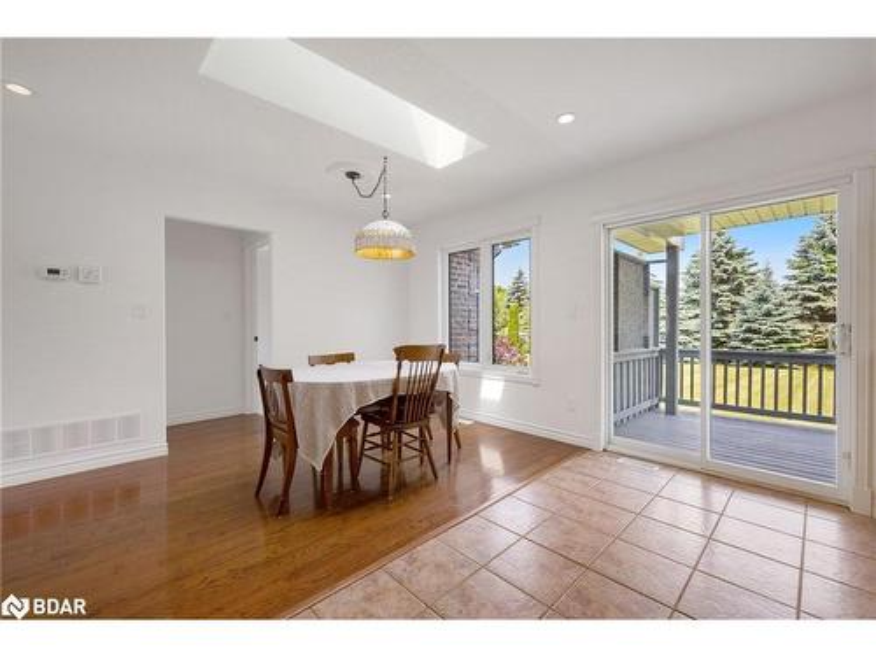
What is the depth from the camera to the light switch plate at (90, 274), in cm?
288.3
